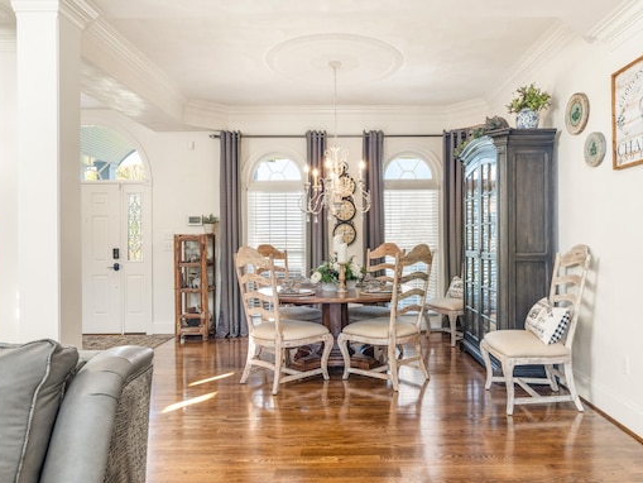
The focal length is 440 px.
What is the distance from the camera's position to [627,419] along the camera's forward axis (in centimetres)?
272

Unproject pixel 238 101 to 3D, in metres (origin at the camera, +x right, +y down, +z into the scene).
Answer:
(-1.05, -1.77, 5.63)

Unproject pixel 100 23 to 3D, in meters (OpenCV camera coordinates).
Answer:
(-1.70, -1.69, 3.50)

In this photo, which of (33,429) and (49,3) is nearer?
(33,429)

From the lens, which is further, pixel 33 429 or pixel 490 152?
pixel 490 152

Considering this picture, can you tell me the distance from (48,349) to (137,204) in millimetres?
5143

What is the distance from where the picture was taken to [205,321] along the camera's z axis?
5.56m

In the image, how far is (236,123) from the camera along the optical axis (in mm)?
5881

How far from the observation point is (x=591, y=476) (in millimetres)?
2198

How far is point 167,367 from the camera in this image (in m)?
4.38

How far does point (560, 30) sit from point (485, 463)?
129 inches

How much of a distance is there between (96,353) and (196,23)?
289cm

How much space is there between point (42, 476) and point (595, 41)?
390 centimetres

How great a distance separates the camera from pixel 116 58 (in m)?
3.96

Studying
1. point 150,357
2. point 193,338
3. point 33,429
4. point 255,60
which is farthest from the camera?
point 193,338

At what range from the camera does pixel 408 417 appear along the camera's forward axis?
2970mm

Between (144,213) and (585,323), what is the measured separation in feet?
17.2

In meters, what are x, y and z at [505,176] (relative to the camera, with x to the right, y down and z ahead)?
(1.59, -0.56, 3.66)

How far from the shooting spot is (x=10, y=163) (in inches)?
125

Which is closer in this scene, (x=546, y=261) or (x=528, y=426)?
(x=528, y=426)

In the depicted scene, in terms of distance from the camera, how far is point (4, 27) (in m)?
3.10

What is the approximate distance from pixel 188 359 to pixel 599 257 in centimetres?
391

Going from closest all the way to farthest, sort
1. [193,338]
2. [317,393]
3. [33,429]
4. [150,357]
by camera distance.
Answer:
[33,429], [150,357], [317,393], [193,338]
